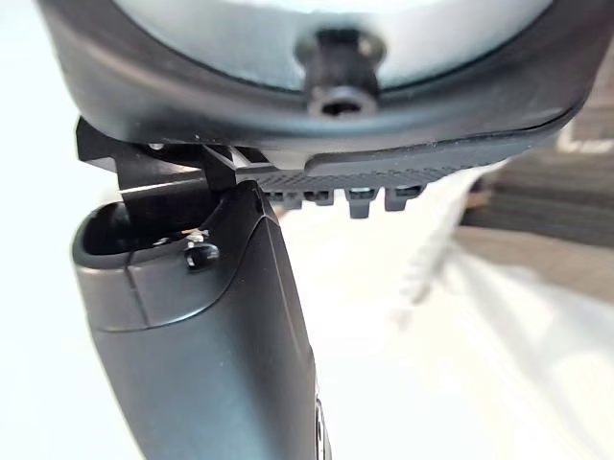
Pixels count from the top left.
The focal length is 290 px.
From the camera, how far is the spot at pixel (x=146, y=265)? 4.7 cm
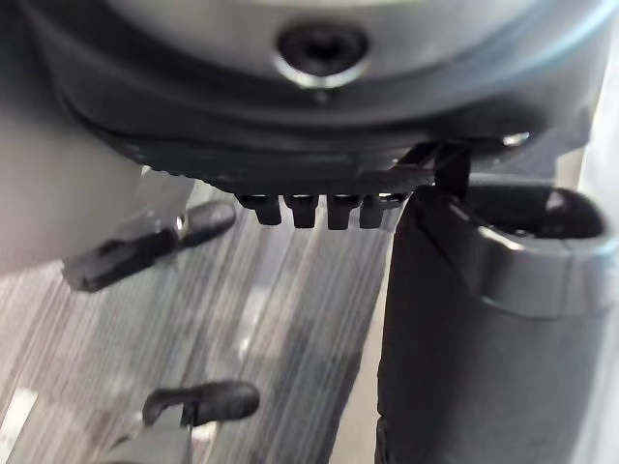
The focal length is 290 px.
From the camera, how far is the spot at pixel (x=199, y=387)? 56.7 cm
